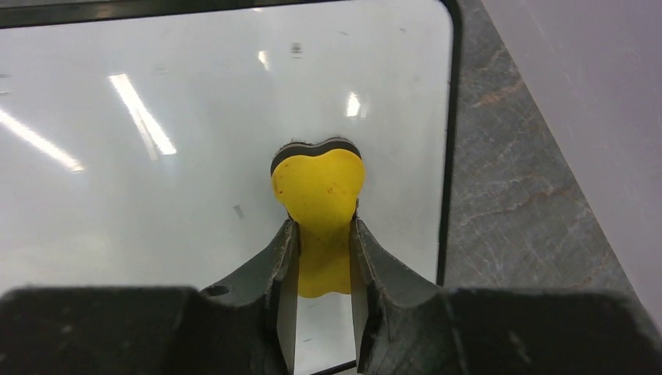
From the camera, point column 469, row 150 is more distant than point column 335, row 270 by 0.154 m.
In this image, the depth of point column 421, row 285 is roughly 0.078 m.
The camera sees point column 475, row 119 at a depth of 0.315 m.
Depth-wise, of point column 425, row 291 and point column 635, row 162, the nearer is point column 425, row 291.
Measured point to point, point column 425, row 291 and point column 635, row 162 are 0.333 m apart.
